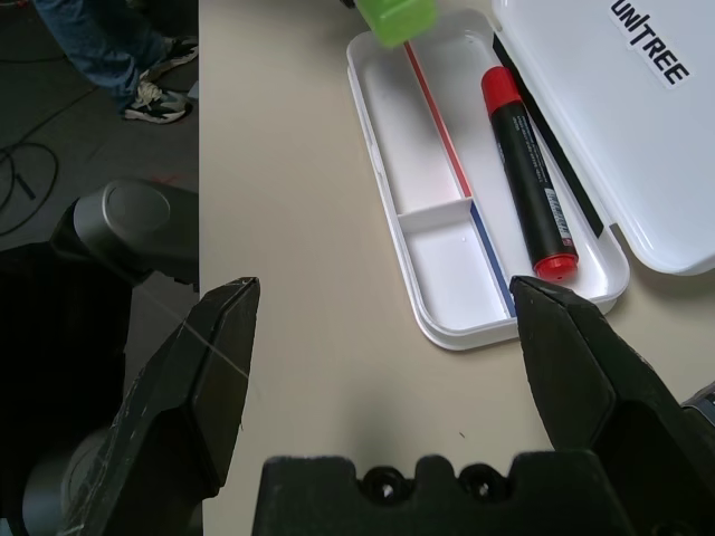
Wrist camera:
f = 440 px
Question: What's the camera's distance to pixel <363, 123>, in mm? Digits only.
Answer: 237

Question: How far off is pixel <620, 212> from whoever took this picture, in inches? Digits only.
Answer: 6.9

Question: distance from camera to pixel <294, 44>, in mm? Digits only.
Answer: 291

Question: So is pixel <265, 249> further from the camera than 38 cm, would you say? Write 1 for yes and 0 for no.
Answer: 0

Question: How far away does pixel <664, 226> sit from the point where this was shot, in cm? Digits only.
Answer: 16.0

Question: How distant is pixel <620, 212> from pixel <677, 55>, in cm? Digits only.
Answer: 6.1

